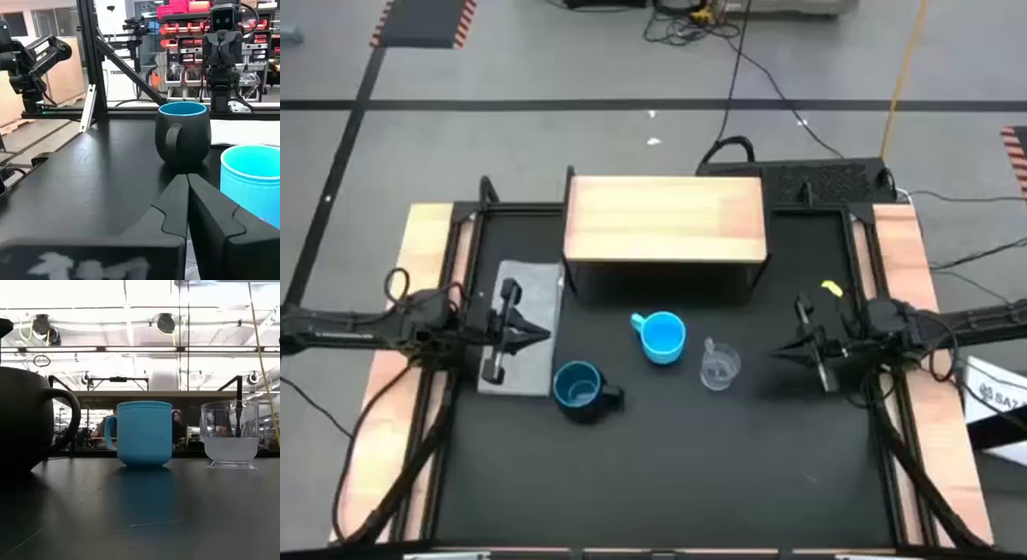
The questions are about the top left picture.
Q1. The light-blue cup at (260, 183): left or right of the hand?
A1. Right.

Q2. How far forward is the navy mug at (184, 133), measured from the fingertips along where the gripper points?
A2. 12.0 in.

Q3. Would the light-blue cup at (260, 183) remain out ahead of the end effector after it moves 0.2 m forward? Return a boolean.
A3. False

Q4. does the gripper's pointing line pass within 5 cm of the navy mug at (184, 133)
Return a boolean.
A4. False

